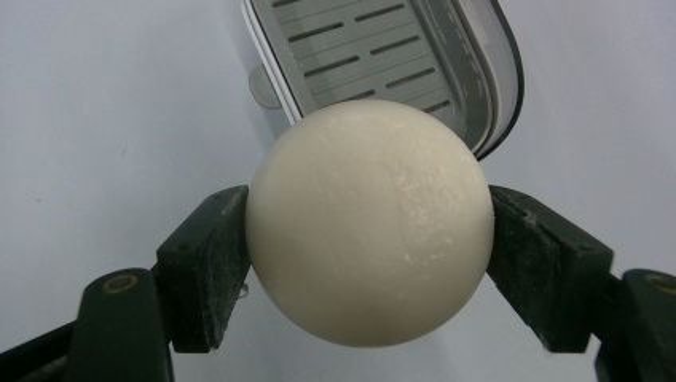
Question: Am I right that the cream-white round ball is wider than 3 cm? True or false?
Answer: True

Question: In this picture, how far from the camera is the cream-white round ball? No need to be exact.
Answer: 8 cm

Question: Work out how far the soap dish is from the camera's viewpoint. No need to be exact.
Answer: 15 cm

